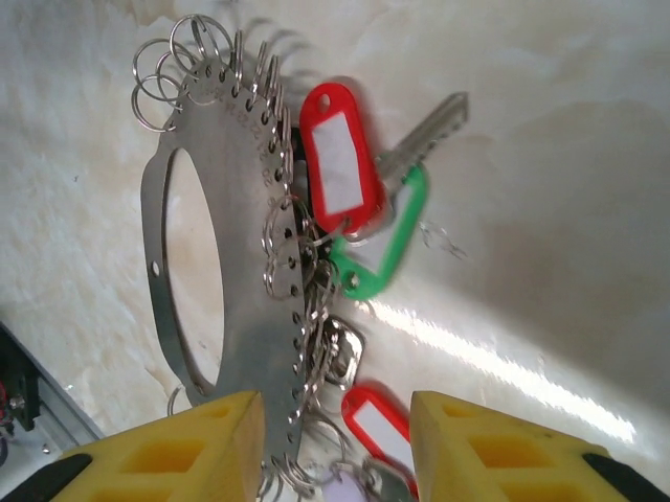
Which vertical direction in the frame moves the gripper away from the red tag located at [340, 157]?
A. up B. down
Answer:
B
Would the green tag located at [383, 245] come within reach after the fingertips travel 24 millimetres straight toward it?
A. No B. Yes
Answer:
A
